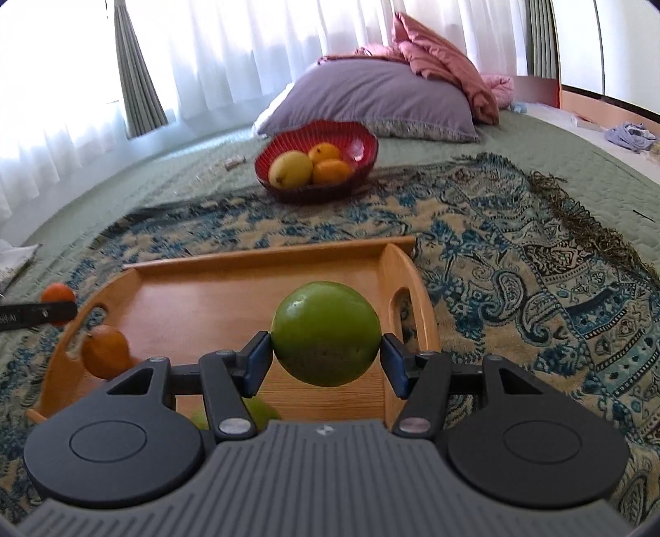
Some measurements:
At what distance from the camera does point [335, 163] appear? 0.486 m
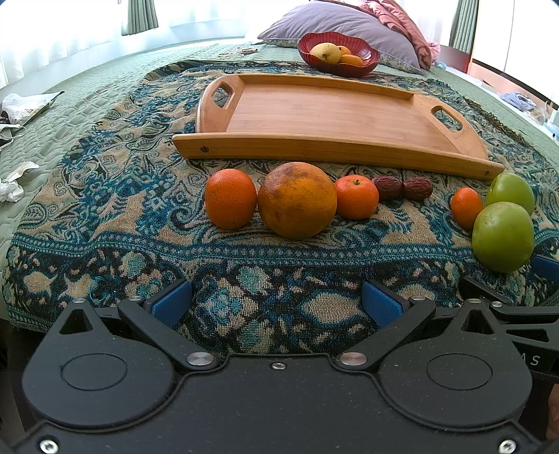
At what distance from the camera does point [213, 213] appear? 0.163 m
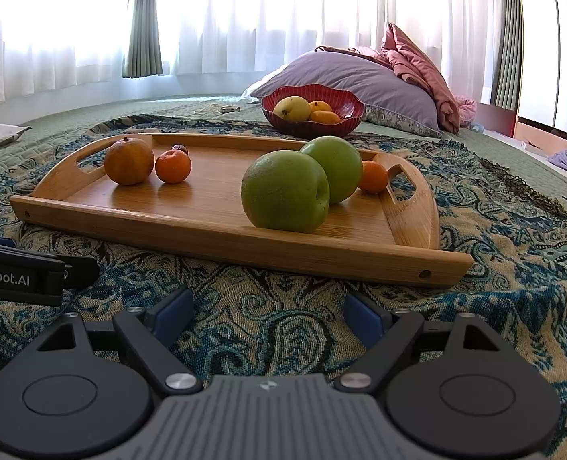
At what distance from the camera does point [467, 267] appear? 0.160 m
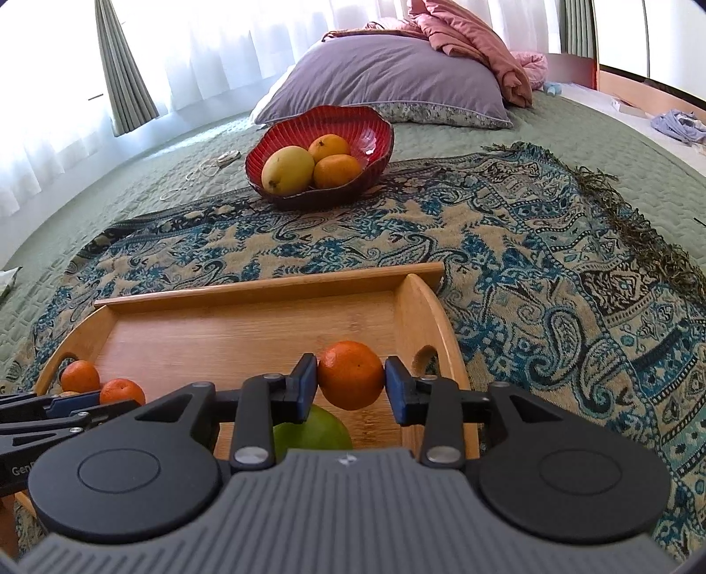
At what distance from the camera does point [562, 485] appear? 0.041 m
